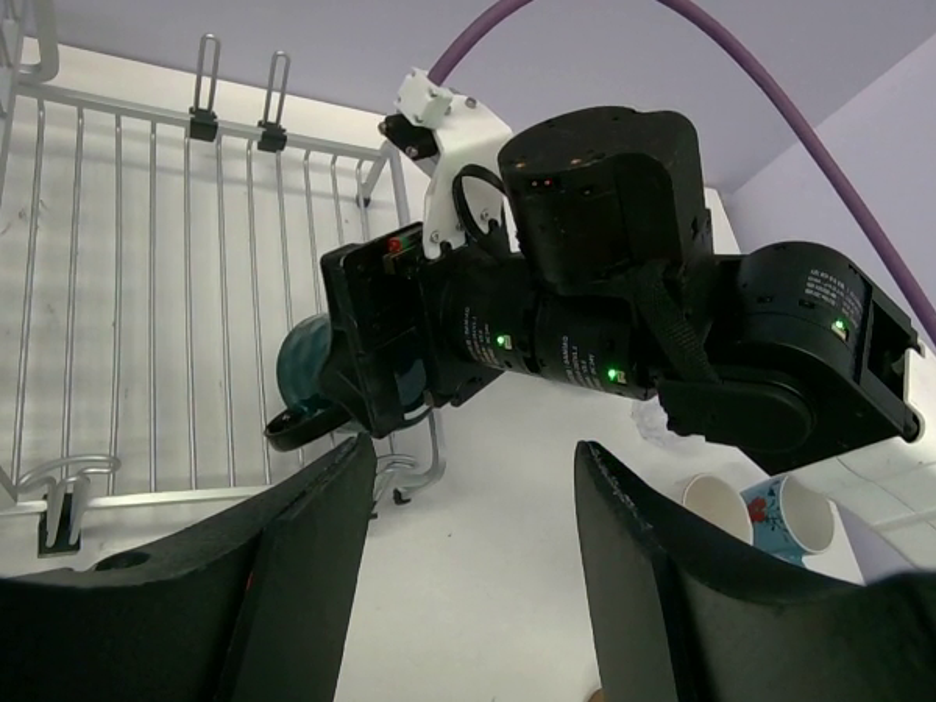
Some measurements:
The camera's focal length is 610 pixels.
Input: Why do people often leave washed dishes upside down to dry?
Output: So the water drains out
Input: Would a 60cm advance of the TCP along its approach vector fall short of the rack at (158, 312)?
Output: No.
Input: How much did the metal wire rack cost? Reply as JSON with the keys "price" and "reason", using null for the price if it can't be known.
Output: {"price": null, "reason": "The photo doesn't show what the rack cost."}
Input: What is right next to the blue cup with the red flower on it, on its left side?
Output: Another cup
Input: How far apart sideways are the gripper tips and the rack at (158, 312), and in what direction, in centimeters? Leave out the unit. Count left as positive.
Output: 26.1
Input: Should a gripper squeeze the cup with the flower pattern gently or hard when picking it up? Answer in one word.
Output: Gently
